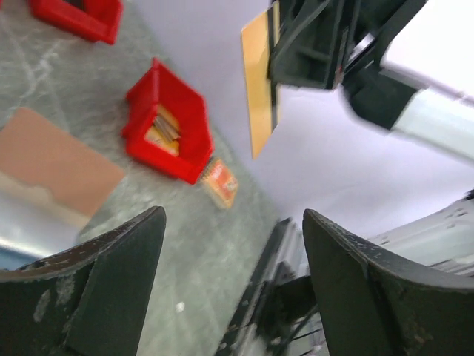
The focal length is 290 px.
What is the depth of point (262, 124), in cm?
19.7
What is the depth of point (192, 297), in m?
0.375
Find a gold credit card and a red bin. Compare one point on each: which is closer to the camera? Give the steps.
Gold credit card: at (261, 35), depth ≈ 16.6 cm
Red bin: at (189, 166), depth ≈ 44.9 cm
Depths: 16.6 < 44.9
Closer: gold credit card
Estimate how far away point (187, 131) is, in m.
0.527
